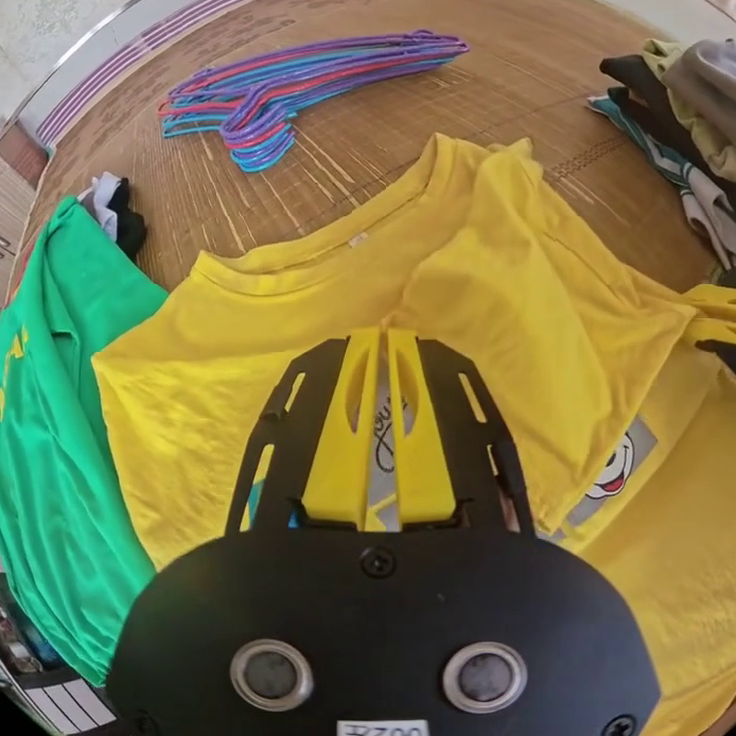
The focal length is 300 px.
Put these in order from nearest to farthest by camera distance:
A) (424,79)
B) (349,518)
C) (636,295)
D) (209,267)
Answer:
(349,518), (636,295), (209,267), (424,79)

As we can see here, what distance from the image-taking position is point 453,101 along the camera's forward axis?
310 mm

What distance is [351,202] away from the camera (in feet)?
0.949

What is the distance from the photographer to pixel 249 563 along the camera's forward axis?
51 millimetres

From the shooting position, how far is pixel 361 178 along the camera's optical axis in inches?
11.61

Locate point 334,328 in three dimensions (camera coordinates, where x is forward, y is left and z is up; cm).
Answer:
(24.4, 2.8, 3.2)

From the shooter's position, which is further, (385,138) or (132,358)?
(385,138)

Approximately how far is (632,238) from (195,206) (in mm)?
552

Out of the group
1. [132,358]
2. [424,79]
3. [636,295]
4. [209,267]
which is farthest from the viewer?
[424,79]

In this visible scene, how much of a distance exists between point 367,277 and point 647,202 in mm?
362

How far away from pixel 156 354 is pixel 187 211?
0.743ft

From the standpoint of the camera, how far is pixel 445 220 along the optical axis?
25.1 centimetres

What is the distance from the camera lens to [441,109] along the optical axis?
1.010ft

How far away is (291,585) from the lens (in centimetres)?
4.8

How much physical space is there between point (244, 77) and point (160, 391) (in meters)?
0.592

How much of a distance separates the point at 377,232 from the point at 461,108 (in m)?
0.266

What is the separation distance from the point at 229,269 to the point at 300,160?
0.179m

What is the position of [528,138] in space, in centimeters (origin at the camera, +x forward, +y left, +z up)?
(27.2, -20.4, 28.8)

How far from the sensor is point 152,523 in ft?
0.665

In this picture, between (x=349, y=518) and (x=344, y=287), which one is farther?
(x=344, y=287)

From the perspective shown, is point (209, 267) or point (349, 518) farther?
point (209, 267)

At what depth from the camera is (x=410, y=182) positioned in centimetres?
27.1

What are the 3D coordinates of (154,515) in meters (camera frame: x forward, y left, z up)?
(0.205, 0.182, -0.131)
